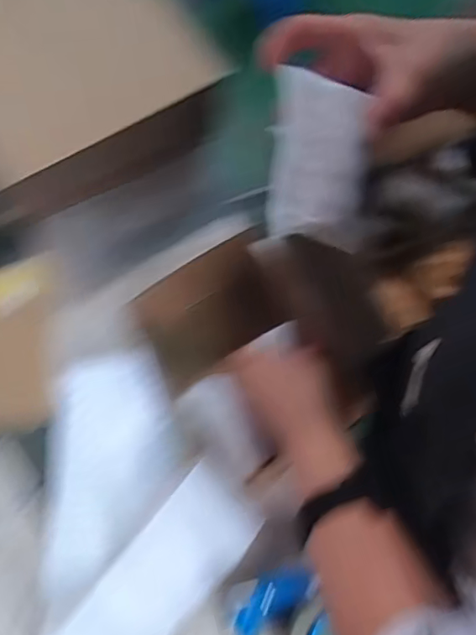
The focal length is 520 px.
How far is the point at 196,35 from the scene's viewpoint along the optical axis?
631 millimetres

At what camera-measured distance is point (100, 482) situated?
0.520 metres

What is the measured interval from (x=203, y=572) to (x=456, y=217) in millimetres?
577

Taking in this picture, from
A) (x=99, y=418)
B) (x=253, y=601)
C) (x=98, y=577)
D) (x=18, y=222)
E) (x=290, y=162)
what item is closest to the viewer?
(x=290, y=162)

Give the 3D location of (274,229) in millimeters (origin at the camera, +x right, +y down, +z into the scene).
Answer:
(24, -56, 331)

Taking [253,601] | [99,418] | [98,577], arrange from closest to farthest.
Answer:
1. [253,601]
2. [98,577]
3. [99,418]

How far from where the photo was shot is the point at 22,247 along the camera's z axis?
0.601 m

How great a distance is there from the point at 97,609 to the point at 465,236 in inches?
25.57

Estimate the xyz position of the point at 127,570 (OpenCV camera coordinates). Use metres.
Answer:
(-0.103, 0.235, 0.478)

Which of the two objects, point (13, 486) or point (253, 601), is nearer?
point (253, 601)

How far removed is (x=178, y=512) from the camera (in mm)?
482

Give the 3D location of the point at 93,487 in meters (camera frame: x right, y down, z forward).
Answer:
(-0.144, 0.171, 0.520)

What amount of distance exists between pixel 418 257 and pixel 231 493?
0.441 m

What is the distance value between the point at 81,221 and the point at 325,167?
1.202 feet

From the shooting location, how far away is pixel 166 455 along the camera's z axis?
1.722ft

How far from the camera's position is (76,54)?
0.606 m

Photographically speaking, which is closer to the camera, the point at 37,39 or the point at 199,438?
the point at 199,438

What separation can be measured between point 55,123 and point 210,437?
1.391 feet

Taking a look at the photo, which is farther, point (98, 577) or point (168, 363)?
point (168, 363)

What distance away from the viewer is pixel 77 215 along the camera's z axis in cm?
60.5

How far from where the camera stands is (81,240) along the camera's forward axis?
0.601 metres

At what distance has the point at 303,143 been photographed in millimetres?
330

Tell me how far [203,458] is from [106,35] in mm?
493
